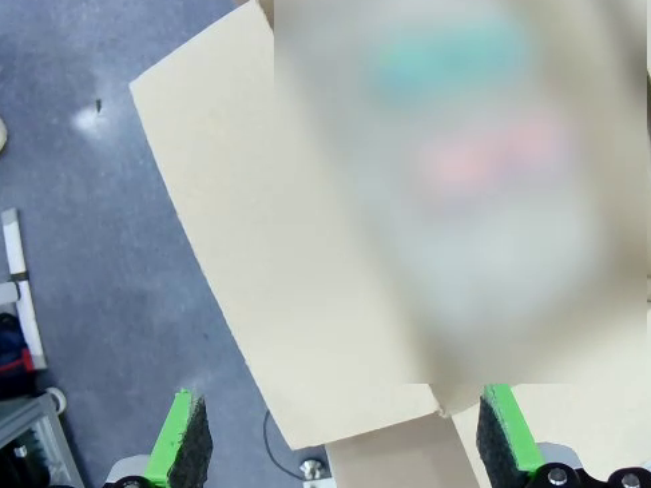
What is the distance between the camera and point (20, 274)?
1.310 meters

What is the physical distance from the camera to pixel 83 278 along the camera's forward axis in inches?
52.07

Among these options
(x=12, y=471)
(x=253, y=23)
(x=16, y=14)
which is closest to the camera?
(x=253, y=23)

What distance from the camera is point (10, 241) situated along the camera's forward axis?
4.265 ft

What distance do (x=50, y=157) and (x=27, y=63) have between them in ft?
1.134

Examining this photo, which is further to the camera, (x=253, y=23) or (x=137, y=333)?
(x=137, y=333)

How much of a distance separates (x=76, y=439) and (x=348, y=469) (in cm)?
123.3

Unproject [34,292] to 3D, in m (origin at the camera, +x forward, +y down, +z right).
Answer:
(1.324, 0.141, -0.912)

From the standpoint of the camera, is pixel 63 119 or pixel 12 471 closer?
pixel 12 471

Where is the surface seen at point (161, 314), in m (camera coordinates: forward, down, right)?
(1.327, 0.200, -0.472)

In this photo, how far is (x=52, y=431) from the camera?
1.211 meters

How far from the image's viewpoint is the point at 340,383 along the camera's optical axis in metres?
0.379

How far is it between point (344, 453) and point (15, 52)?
1.574 m

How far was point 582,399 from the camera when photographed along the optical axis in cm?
34.1

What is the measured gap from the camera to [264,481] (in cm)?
135.2

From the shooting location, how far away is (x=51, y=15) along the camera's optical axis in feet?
4.224

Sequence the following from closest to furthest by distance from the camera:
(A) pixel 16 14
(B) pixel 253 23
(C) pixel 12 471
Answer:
(B) pixel 253 23
(C) pixel 12 471
(A) pixel 16 14

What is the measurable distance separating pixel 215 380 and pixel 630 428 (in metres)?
1.183

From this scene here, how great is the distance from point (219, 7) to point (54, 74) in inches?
22.13

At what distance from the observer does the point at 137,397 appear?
4.386ft

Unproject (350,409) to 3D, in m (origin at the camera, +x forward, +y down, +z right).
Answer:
(0.381, 0.135, 0.020)

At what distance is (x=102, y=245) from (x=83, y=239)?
0.218 feet

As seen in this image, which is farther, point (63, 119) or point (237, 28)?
point (63, 119)
